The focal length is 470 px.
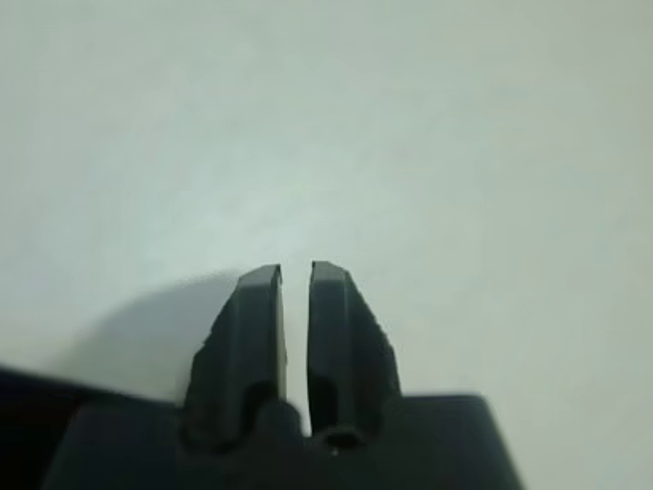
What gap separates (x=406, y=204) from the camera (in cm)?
18.4

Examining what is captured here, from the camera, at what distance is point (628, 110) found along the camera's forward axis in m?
0.295

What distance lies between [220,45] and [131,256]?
0.227ft

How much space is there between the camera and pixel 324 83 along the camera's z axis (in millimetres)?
167

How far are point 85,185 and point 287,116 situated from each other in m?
0.067

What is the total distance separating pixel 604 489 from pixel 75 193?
286 mm

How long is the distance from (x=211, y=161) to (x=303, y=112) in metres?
0.039

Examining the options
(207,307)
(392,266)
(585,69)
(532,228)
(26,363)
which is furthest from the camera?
(585,69)

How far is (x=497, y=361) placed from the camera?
20.6 cm

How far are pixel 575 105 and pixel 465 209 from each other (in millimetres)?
107

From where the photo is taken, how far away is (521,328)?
0.712 ft

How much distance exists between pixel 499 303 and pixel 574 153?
99mm

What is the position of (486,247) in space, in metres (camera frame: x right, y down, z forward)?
(0.068, 0.001, 0.208)

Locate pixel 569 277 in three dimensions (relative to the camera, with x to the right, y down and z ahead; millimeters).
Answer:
(120, 17, 244)

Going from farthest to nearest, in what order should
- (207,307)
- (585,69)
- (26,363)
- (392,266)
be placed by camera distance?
(585,69) → (392,266) → (207,307) → (26,363)

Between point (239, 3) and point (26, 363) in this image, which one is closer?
point (26, 363)

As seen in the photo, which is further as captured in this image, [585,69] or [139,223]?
[585,69]

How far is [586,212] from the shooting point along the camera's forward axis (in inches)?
10.16

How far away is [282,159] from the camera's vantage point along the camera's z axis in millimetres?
153

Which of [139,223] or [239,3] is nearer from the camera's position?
[139,223]

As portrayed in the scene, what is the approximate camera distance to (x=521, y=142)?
23.0 cm

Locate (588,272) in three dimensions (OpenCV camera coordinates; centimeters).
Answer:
(13.5, 1.5, 25.4)

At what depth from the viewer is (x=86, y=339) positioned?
113mm
